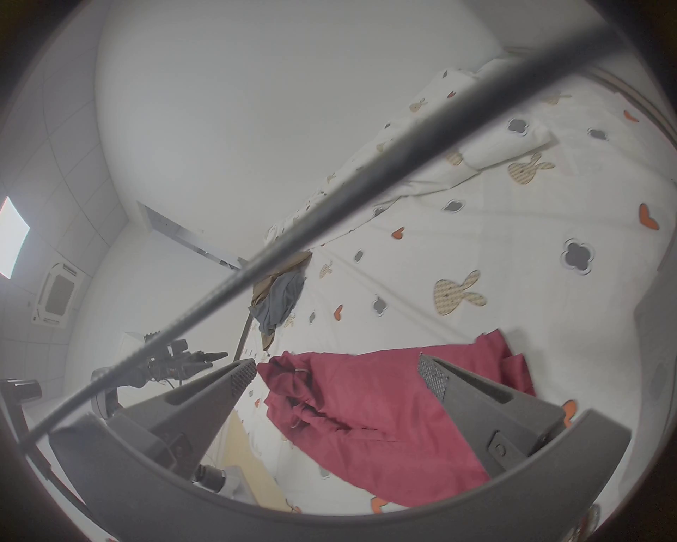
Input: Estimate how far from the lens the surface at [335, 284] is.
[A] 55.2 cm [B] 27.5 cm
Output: [A]
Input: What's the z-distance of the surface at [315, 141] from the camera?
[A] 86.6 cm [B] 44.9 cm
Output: [A]
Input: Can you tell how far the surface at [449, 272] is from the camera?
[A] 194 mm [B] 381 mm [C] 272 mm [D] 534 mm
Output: [C]
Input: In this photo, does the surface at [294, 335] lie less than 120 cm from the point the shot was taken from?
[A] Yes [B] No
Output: [A]
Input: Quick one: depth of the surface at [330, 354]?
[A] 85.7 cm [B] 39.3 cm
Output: [B]
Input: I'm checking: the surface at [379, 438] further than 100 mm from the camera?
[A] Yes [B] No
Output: [A]
